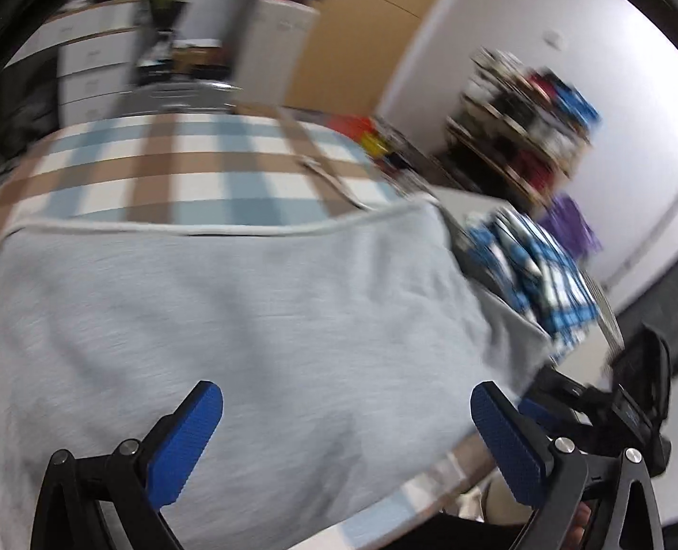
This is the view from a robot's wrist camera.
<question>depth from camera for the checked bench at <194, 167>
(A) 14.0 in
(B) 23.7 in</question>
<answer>(A)</answer>
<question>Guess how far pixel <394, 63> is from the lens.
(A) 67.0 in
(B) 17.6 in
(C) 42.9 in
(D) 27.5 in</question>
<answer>(A)</answer>
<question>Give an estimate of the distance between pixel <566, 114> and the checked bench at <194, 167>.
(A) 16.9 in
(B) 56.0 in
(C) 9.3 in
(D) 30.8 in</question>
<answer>(B)</answer>
